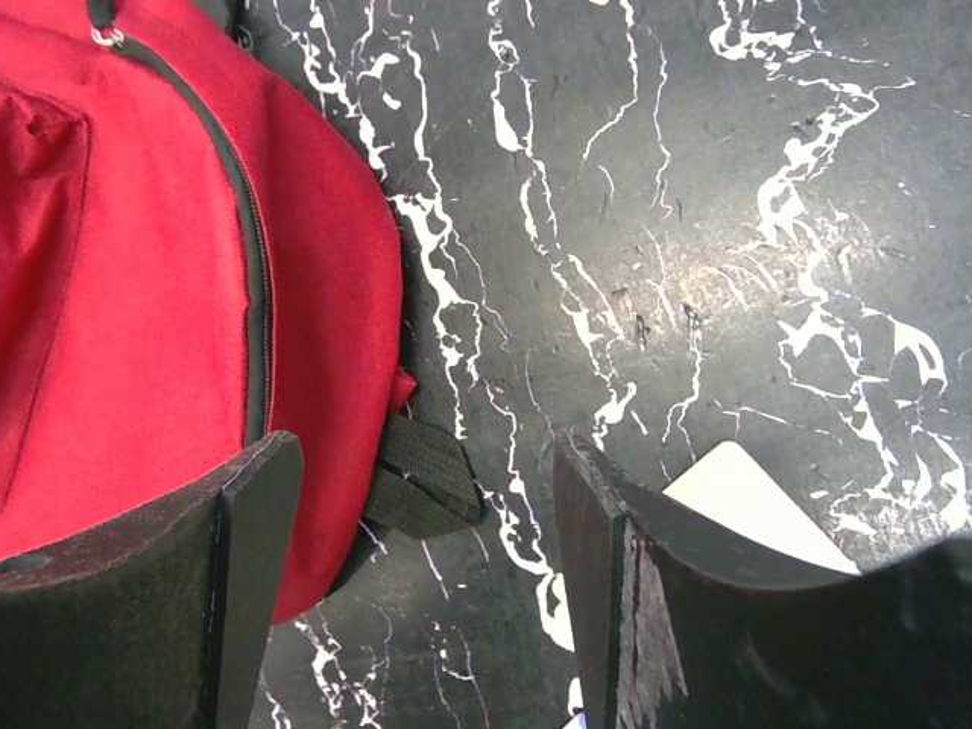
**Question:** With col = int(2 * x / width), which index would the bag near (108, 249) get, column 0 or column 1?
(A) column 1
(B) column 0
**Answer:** B

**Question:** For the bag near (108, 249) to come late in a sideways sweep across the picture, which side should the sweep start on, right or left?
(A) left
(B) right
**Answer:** B

